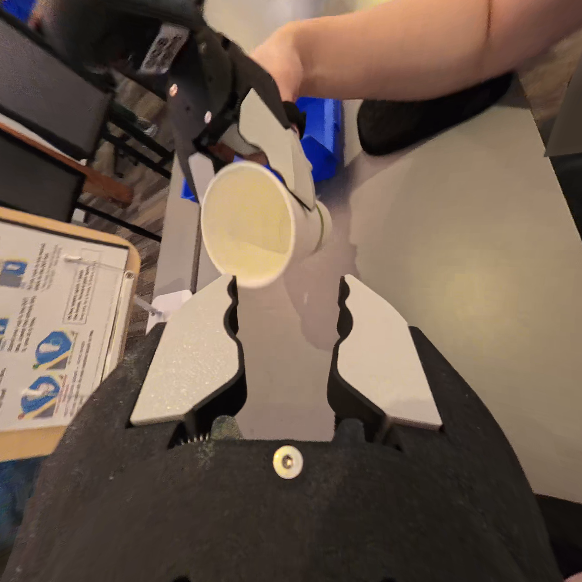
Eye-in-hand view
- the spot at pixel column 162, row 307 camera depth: 59.1 cm
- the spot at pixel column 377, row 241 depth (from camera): 34.3 cm
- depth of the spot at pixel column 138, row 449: 5.4 cm
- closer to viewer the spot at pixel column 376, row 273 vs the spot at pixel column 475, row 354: the spot at pixel column 475, row 354
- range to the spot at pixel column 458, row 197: 30.1 cm
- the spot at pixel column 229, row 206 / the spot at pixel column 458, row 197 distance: 27.9 cm
